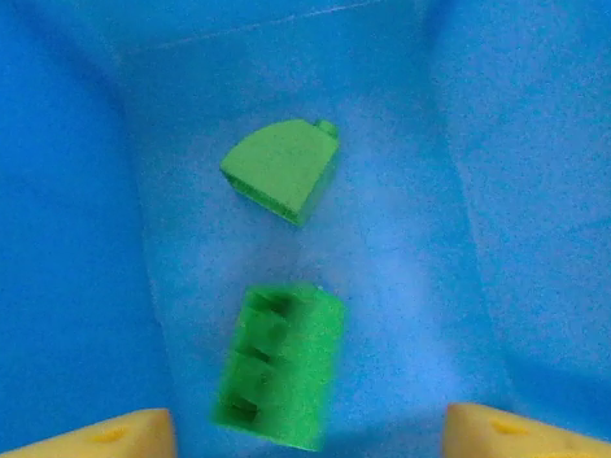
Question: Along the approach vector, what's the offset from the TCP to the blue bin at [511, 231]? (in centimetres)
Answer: 7.7 centimetres more.

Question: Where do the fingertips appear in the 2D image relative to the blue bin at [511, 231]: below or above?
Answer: The fingertips appear below the blue bin at [511, 231] in the 2D image.

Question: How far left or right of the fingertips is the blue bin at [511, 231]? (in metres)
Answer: Around 0.066 metres right.

